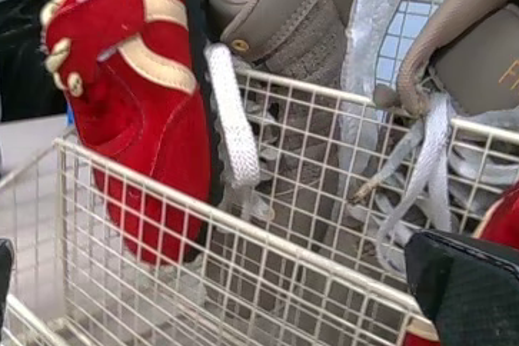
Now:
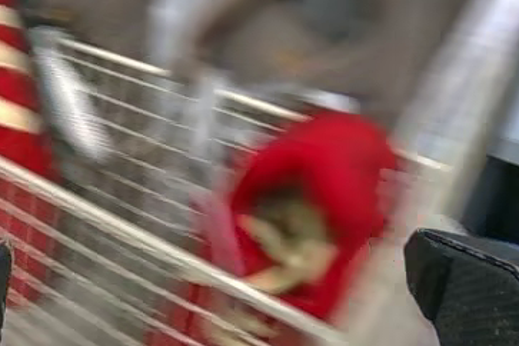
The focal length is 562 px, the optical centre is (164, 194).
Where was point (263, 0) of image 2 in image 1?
[498, 12]
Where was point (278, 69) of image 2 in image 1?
out of view
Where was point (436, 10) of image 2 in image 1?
out of view
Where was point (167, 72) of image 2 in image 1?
[373, 98]
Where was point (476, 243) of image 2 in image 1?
on the gripper
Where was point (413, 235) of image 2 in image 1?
on the gripper
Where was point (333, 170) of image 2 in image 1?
out of view
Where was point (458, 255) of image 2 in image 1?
on the gripper
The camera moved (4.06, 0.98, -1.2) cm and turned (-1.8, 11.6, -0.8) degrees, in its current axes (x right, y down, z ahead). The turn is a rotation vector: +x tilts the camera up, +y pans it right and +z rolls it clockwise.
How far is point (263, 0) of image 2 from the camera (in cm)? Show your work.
In image 1: (498, 12)
Lens distortion: too large to triangulate
Estimated depth ≈ 23.5 cm
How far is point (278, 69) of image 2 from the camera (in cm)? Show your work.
In image 1: out of view, so can't triangulate
Estimated depth ≈ 23.4 cm
